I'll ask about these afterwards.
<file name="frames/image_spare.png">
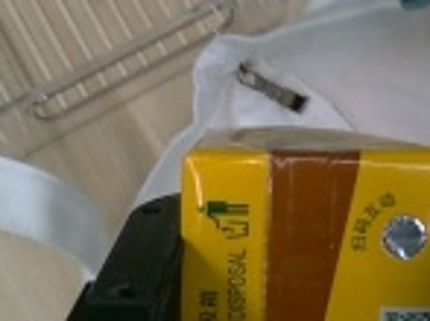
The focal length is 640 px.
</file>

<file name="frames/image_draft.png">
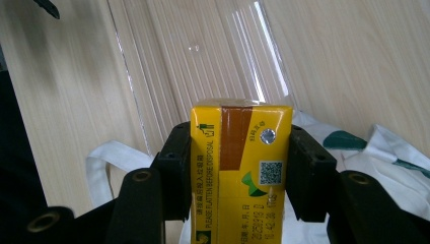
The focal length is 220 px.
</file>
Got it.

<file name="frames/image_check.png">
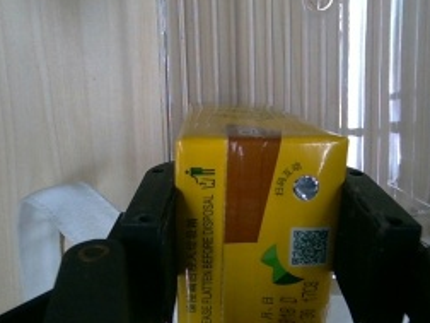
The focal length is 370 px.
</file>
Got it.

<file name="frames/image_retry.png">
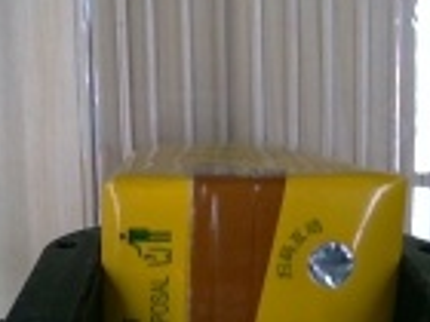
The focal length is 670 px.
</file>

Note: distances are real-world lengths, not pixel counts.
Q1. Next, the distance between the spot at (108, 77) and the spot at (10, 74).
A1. Approx. 2.9 cm

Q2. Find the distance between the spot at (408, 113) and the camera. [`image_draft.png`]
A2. Approx. 30.5 cm

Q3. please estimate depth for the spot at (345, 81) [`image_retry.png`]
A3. Approx. 20.2 cm

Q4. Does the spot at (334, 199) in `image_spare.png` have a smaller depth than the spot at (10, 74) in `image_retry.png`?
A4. Yes

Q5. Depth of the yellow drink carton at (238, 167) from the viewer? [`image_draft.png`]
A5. Approx. 8.6 cm

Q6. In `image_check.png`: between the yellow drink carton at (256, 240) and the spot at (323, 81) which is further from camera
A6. The spot at (323, 81)

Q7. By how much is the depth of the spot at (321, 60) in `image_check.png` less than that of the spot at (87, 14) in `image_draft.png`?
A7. 8.8 cm

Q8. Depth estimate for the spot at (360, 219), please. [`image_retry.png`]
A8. Approx. 8.3 cm

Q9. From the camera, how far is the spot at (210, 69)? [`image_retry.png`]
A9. Approx. 20.0 cm

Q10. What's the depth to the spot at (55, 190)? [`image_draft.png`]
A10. Approx. 28.0 cm

